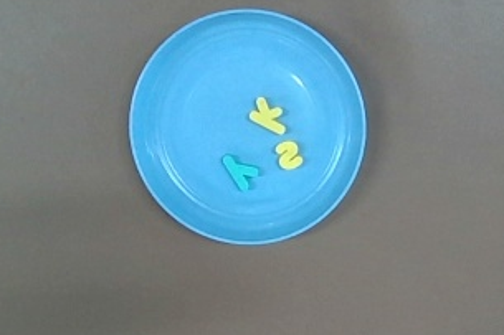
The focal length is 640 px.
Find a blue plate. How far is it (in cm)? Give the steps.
Position in the image: (184, 96)
Edges: (129, 127), (367, 127)
Apparent span = 367 − 129 = 238 px
True span ≈ 19.9 cm
Depth = focal length × true span ÷ apparent span = 640 × 19.9 ÷ 238 = 53.5 cm
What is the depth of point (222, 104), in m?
0.550
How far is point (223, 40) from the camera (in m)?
0.537
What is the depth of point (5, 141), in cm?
56.0
